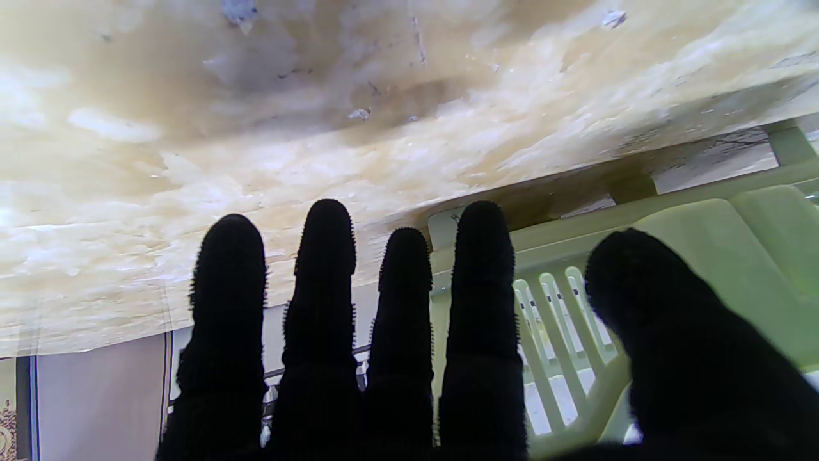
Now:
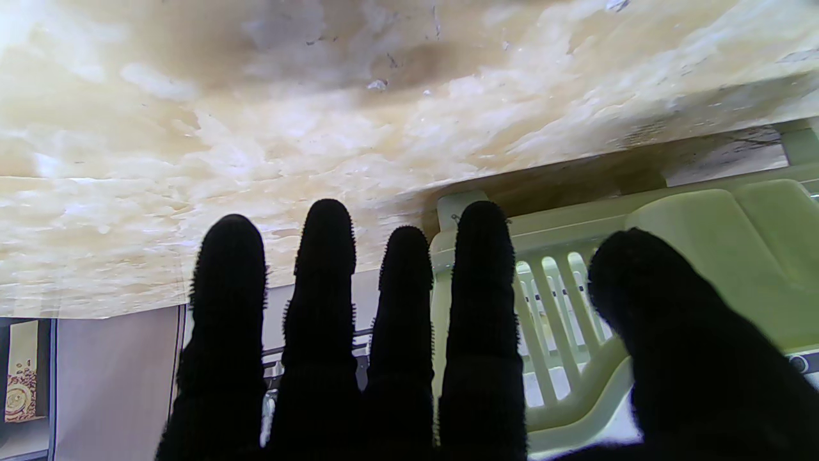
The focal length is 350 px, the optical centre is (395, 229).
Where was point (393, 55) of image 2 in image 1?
[375, 83]
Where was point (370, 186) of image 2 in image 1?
[357, 210]
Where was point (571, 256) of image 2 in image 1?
[568, 270]
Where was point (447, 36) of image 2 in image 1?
[433, 62]
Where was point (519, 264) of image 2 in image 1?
[517, 277]
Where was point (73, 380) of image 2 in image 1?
[55, 418]
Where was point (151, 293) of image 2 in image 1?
[134, 324]
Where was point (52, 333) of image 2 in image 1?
[31, 370]
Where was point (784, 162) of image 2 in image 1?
[772, 161]
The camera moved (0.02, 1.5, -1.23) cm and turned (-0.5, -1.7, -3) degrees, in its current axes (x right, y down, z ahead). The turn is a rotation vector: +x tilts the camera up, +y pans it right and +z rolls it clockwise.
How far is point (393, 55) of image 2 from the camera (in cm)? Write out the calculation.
Match in image 1: (375, 83)
Lens distortion: small
With the camera's turn undone = (375, 83) rotated by (0.5, 1.7, 3) degrees = (393, 79)
Parallax in y = 79 - 55 = 24 px
Pixels from centre = 79 - 229 = -150 px
Depth = (focal length × move down - pixels from centre × move ahead) / parallax = (350 × 1.5 - (-150) × (-1.23)) / 24 = (525 - 184.5) / 24 = 340.5 / 24 = 14.2 cm
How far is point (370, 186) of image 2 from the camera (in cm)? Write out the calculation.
Match in image 1: (357, 210)
Lens distortion: small
With the camera's turn undone = (357, 210) rotated by (0.5, 1.7, 3) degrees = (369, 205)
Parallax in y = 205 - 186 = 19 px
Pixels from centre = 205 - 229 = -24 px
Depth = (focal length × move down - pixels from centre × move ahead) / parallax = (350 × 1.5 - (-24) × (-1.23)) / 19 = (525 - 29.52) / 19 = 495.48 / 19 = 26.1 cm
